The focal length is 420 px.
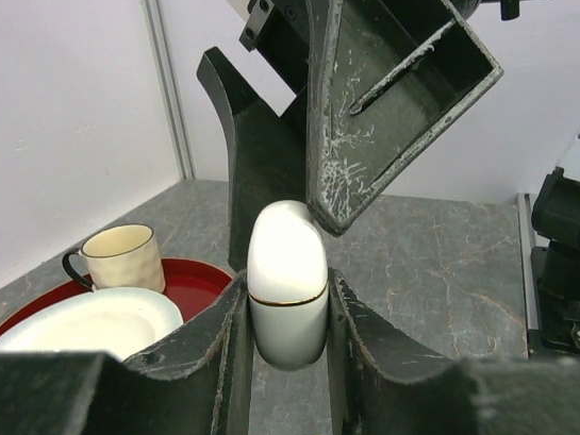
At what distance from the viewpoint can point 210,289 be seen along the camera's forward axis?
1.848ft

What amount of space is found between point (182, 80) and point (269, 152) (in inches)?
31.50

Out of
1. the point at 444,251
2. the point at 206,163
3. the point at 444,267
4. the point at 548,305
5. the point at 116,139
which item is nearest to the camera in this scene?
the point at 548,305

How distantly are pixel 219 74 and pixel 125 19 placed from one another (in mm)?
745

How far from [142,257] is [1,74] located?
38.3 cm

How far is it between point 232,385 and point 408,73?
112 mm

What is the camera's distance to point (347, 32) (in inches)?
5.25

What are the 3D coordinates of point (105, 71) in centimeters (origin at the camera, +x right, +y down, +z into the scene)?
(-34.9, -27.6, 79.8)

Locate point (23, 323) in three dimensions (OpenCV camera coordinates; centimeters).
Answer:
(-29.6, 11.9, 46.2)

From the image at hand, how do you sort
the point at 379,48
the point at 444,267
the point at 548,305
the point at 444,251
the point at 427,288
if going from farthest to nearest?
the point at 444,251 → the point at 444,267 → the point at 427,288 → the point at 548,305 → the point at 379,48

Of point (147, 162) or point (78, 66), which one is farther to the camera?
point (147, 162)

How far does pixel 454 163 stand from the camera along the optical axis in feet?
2.509

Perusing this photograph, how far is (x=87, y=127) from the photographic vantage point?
77.3 centimetres

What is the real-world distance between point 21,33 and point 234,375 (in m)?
0.766

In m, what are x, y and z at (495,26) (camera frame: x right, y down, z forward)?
(0.323, -0.301, 0.652)

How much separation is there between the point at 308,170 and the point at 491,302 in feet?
1.492

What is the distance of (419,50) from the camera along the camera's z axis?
13.1 centimetres

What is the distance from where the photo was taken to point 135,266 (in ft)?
1.670

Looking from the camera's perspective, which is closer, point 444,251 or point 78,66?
point 444,251

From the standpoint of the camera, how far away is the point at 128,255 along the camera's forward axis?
1.636 ft

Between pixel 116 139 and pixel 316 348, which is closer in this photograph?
pixel 316 348

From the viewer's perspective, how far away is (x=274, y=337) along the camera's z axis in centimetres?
11.0

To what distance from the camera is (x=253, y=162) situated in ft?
0.673
